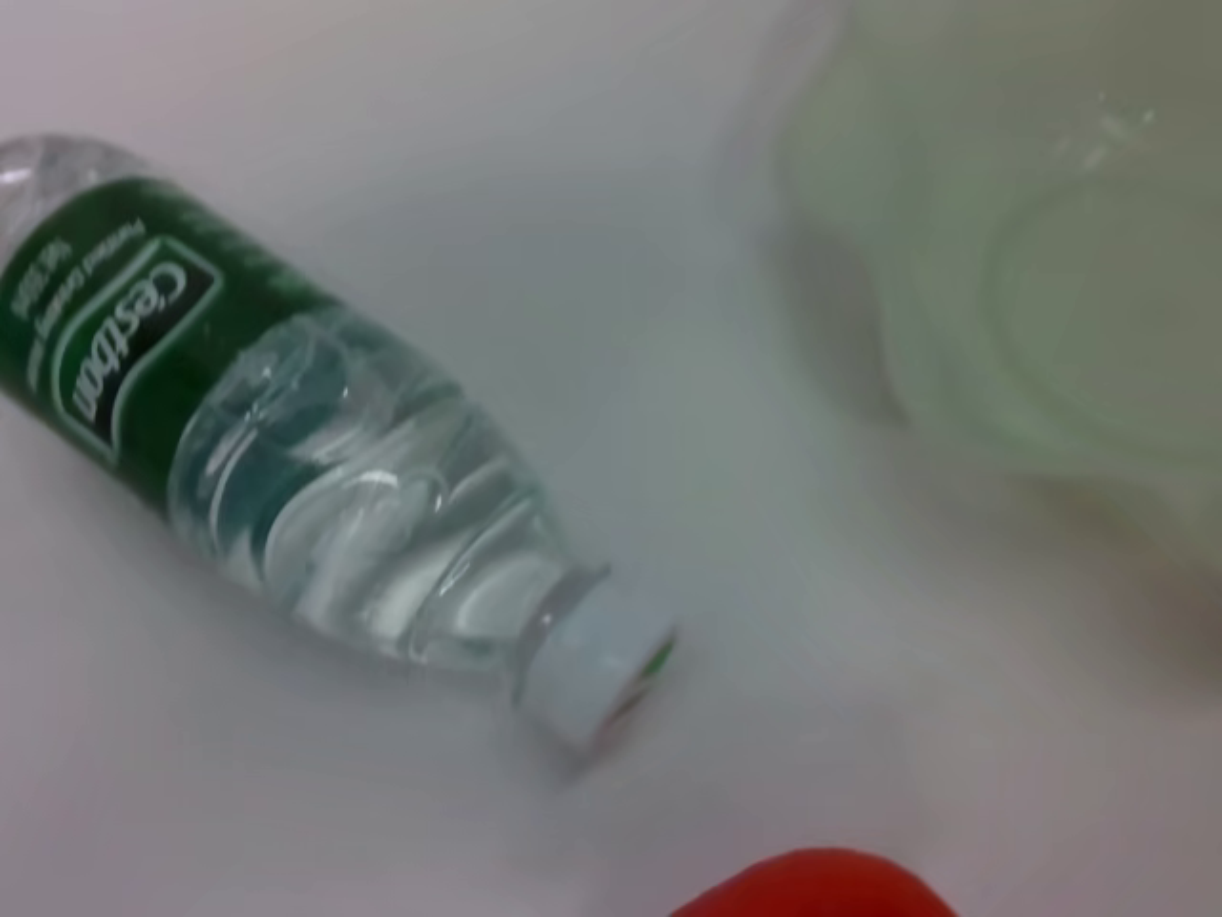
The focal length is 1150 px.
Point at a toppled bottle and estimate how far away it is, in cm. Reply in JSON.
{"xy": [287, 440], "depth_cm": 22.3}
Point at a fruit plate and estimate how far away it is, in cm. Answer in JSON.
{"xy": [1012, 249], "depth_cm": 31.9}
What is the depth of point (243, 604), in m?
0.27
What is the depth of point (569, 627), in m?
0.22
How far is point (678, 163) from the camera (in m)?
0.34
